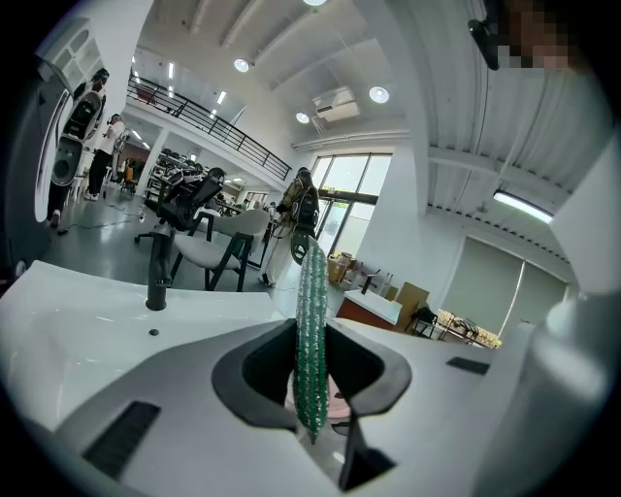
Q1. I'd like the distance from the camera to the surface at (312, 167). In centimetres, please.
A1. 569.6 centimetres.

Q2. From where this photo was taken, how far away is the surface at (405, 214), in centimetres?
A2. 326.4 centimetres.

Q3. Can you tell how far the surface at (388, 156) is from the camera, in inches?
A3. 155.5 inches.

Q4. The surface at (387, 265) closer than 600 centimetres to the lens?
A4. Yes.

